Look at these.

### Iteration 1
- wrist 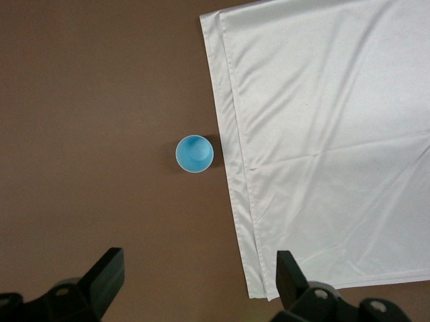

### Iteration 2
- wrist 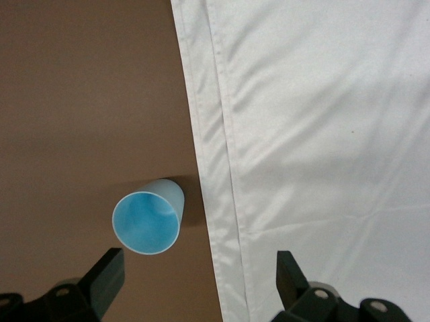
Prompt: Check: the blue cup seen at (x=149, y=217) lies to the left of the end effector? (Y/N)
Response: Y

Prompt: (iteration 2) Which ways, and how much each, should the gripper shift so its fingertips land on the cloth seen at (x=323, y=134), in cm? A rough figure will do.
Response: right 14 centimetres, then up 8 centimetres, then forward 17 centimetres

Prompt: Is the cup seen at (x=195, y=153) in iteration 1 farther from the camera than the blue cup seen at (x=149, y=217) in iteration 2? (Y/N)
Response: Y

